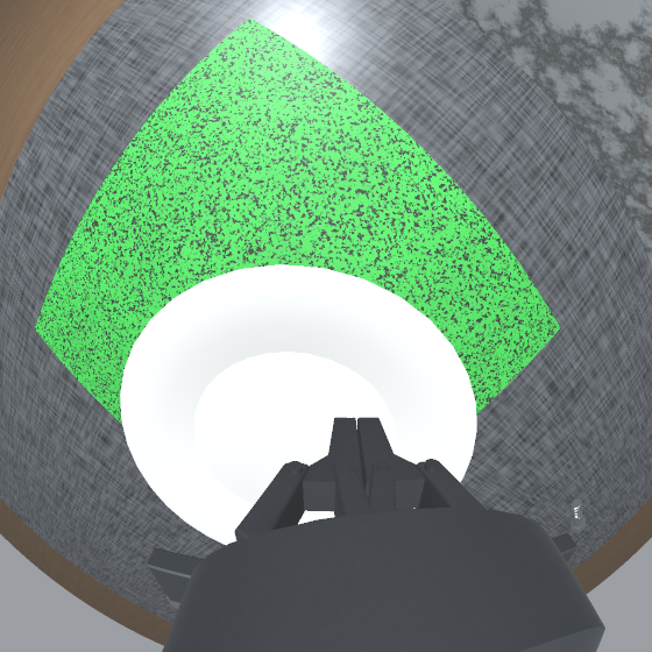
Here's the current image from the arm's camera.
In this photo, does the bolt near [578, 519] lie less than 10 cm from the point the shot was taken from? Yes or no?
Answer: no
In this photo, does the plate near [283, 387] lie less than 10 cm from the point the shot was taken from? Yes or no?
Answer: no
In this photo, does the spot at pixel [495, 392] lie less than 40 cm from the point the shot was taken from? Yes or no?
Answer: yes
In this photo, does the spot at pixel [63, 360] lie less than 30 cm from the point the shot was taken from? Yes or no?
Answer: yes
In this photo, does the spot at pixel [219, 104] lie less than 8.7 cm from the point the shot was taken from? Yes or no?
Answer: no
In this photo, does the spot at pixel [250, 328] lie less than 40 cm from the point the shot was taken from? Yes or no?
Answer: yes
